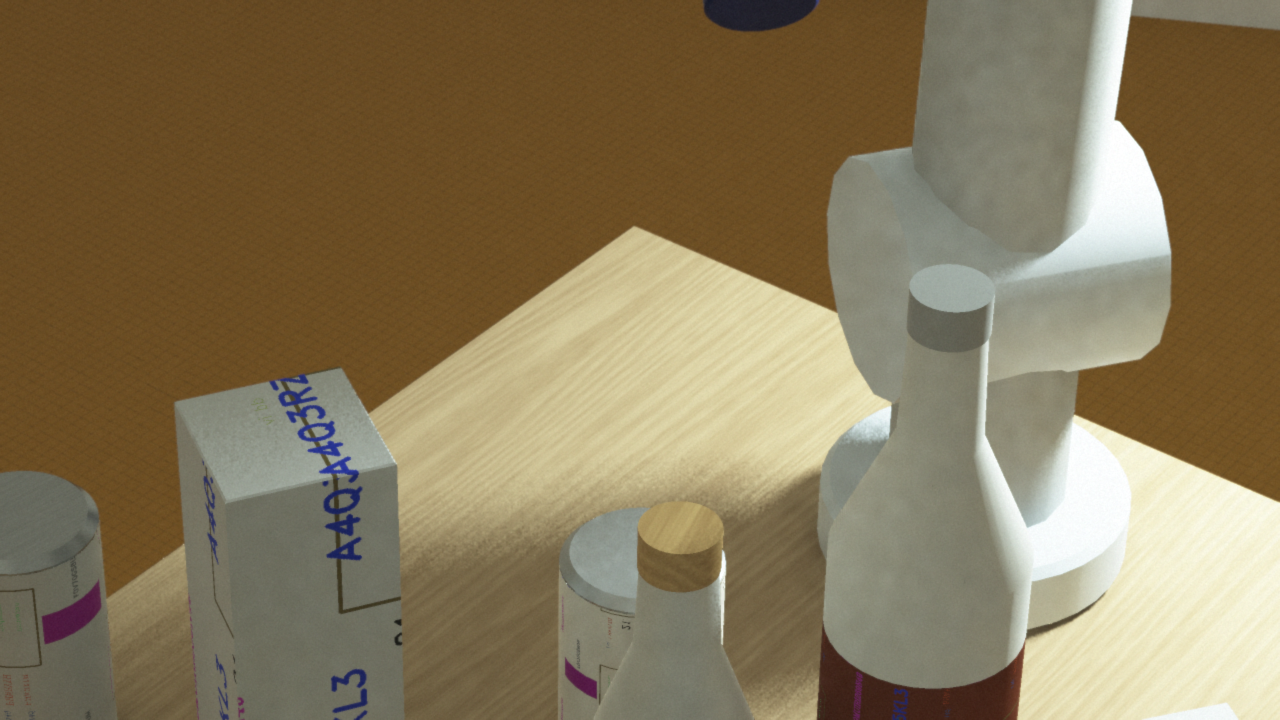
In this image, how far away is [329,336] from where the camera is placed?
2.986 metres

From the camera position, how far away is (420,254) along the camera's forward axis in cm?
309.2

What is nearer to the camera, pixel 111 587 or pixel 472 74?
pixel 111 587

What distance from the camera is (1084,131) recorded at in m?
1.424

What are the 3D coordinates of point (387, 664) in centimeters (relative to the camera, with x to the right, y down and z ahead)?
(-9.8, 11.8, 135.9)

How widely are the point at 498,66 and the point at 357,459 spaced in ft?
6.813

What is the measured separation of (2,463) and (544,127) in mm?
680

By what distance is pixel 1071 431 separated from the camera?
1540 millimetres

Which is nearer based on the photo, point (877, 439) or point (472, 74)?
point (877, 439)

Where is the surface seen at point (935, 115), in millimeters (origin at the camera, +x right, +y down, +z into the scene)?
(121, -100, 1434)

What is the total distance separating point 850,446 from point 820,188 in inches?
63.47

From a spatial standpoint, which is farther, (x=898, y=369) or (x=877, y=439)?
(x=877, y=439)

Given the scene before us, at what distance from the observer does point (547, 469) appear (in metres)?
1.632

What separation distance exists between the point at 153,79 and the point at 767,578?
187.0cm

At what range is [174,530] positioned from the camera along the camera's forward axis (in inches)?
108.86

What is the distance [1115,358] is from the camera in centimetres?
150.6

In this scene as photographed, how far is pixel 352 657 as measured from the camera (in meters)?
1.350
